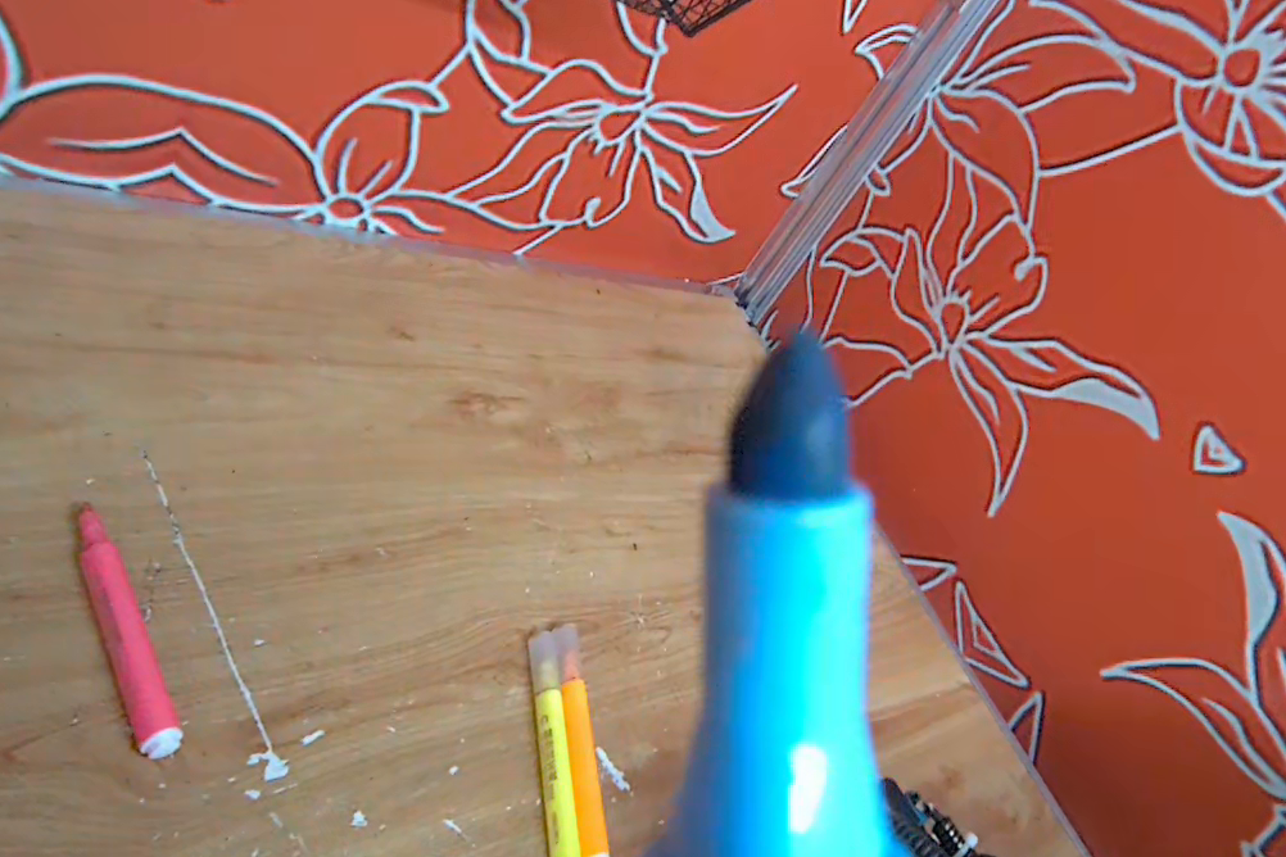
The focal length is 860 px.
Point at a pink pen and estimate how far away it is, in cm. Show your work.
Position in the image: (103, 571)
Edges: (83, 505), (165, 755)
Size in the image = √((165 − 83)² + (755 − 505)²) = 263 px
True size ≈ 12.3 cm
Depth = focal length × true size / size in the image = 860 × 12.3 / 263 = 40.2 cm
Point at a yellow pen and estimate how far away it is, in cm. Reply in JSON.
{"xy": [539, 645], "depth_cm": 50.8}
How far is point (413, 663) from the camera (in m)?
0.463
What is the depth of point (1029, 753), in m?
0.806
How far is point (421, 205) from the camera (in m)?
0.700
